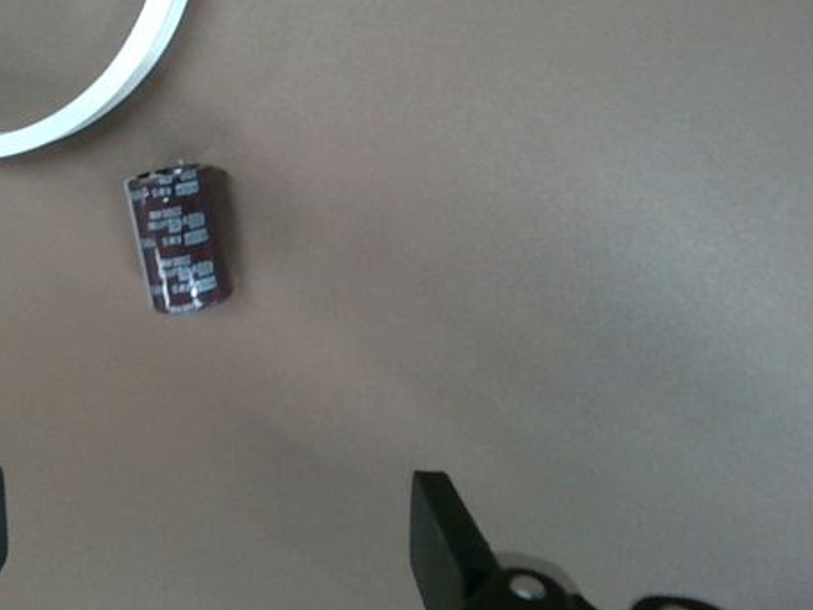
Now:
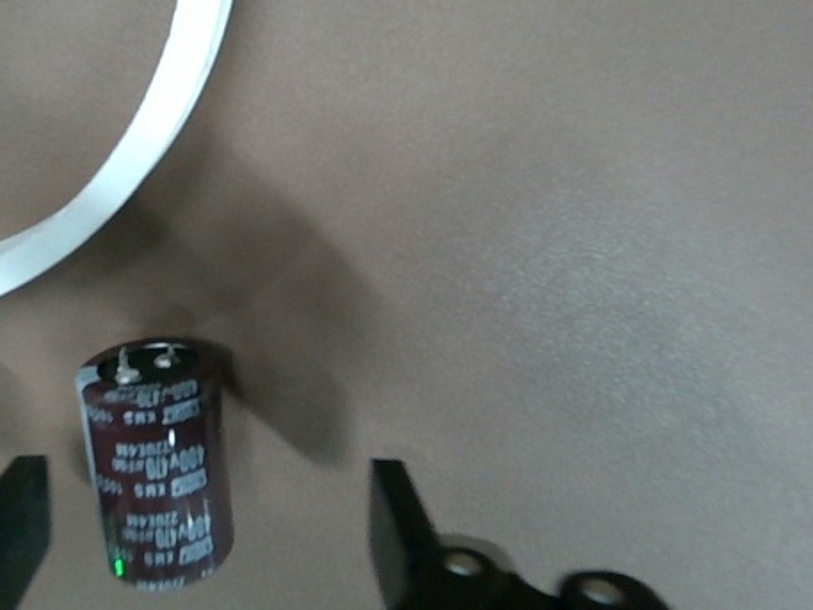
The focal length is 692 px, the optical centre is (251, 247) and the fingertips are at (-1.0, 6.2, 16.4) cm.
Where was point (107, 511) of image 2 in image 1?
[148, 262]
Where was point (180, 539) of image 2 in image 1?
[193, 275]
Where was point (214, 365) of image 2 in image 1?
[209, 170]
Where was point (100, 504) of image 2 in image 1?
[144, 260]
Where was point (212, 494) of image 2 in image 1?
[212, 248]
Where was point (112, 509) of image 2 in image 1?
[151, 259]
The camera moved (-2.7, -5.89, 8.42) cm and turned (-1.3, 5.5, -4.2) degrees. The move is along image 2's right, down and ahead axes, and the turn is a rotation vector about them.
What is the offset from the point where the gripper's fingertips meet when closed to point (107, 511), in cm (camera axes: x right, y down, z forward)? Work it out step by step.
Same point in image 1: (148, 262)
Lens distortion: small
With the camera's turn undone = (148, 262) rotated by (1.3, -5.5, 4.2) degrees = (79, 236)
Disparity in y = 236 - 511 = -275 px
Pixels from centre = 236 - 247 = -11 px
Depth = (focal length · move down - pixels from centre · move ahead) / disparity = (692 · (-5.89) - (-11) · 8.42) / (-275) = (-4075.88 - (-92.62)) / (-275) = -3983.26 / (-275) = 14.5 cm
Right of the camera = (x - centre x) · depth / focal length = (107 - 251) · 14.5 / 692 = -3.0 cm
Down from the camera = (y - centre y) · depth / focal length = (511 - 247) · 14.5 / 692 = 5.5 cm
From the fingertips = (right, down, depth) - fingertips = (-3.0, 5.5, 14.5) - (-1.0, 6.2, 16.4) = (-2.0, -0.7, -1.9) cm
Between the fingers? yes
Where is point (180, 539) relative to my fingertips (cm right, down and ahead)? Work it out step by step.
Same point in image 1: (193, 275)
Lens distortion: small
With the camera's turn undone = (193, 275) rotated by (1.3, -5.5, 4.2) degrees = (124, 253)
Disparity in y = 253 - 539 = -286 px
Pixels from centre = 253 - 247 = 6 px
Depth = (focal length · move down - pixels from centre · move ahead) / disparity = (692 · (-5.89) - 6 · 8.42) / (-286) = (-4075.88 - 50.52) / (-286) = -4126.4 / (-286) = 14.4 cm
Right of the camera = (x - centre x) · depth / focal length = (180 - 251) · 14.4 / 692 = -1.5 cm
Down from the camera = (y - centre y) · depth / focal length = (539 - 247) · 14.4 / 692 = 6.1 cm
From the fingertips = (right, down, depth) - fingertips = (-1.5, 6.1, 14.4) - (-1.0, 6.2, 16.4) = (-0.5, -0.1, -2.0) cm
Between the fingers? yes
